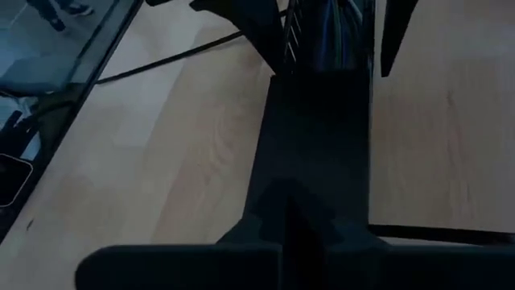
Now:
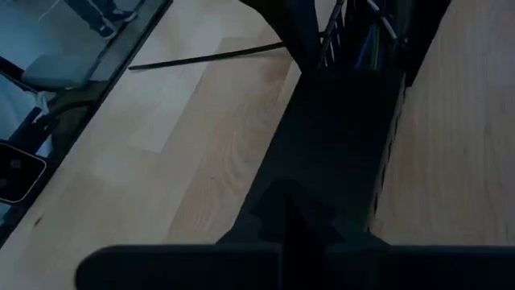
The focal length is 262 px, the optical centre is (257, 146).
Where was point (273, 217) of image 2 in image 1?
on the gripper
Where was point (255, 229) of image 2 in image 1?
on the gripper
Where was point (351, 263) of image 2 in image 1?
on the gripper
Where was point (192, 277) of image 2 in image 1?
on the gripper
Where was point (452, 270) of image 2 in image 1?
on the gripper
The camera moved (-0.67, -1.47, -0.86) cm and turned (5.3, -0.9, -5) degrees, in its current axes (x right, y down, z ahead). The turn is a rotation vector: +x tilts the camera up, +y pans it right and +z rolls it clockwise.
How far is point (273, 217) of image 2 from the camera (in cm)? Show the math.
In image 1: it moves with the camera, so can't triangulate
Depth by eye ≈ 7.1 cm
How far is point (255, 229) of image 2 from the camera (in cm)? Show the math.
In image 1: it moves with the camera, so can't triangulate
Depth by eye ≈ 6.5 cm
